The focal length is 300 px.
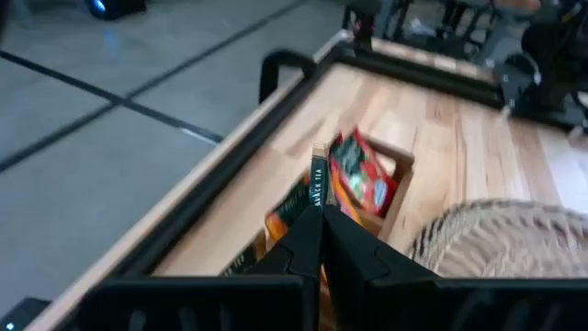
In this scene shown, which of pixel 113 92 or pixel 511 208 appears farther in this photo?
pixel 113 92

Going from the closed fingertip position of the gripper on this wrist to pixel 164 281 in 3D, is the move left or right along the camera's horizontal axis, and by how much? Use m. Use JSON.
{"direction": "left", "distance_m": 0.026}

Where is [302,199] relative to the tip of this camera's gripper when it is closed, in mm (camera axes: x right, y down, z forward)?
(-5, 4, 113)

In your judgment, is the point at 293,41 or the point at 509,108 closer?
the point at 509,108

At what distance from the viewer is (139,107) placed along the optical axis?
1.741 metres

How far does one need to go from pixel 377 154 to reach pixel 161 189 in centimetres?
121.7

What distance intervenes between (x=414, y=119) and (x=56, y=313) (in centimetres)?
47.0

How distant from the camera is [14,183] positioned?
1253 mm

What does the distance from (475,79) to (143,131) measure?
1544 mm

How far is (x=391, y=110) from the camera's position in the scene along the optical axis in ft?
1.557

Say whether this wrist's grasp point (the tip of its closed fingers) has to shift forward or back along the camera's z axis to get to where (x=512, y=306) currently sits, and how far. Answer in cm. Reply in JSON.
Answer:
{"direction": "back", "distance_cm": 7.4}

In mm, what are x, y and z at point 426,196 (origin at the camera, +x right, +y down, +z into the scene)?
(150, 32, 340)

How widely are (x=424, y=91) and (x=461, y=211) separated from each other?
28.9 cm

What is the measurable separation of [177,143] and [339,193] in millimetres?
1468

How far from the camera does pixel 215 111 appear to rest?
179.5cm

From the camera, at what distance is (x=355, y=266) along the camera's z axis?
0.065 m

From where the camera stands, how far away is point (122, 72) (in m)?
2.009

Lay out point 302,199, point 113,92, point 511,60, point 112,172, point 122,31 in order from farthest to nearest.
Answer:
point 122,31 → point 113,92 → point 112,172 → point 511,60 → point 302,199

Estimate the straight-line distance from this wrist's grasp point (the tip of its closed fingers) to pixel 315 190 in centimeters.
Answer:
1.6

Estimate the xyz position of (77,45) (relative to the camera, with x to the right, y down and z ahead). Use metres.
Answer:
(-1.643, -0.926, 2.217)

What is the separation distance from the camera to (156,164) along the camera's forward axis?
142.2 centimetres

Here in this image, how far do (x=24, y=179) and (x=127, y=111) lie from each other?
1.974 ft

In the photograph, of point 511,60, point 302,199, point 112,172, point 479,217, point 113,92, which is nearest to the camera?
point 302,199

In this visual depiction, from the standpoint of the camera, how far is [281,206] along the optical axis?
213mm

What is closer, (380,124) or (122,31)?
(380,124)

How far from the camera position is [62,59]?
2041 millimetres

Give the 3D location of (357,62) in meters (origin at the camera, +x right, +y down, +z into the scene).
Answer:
(0.119, -0.205, 0.572)
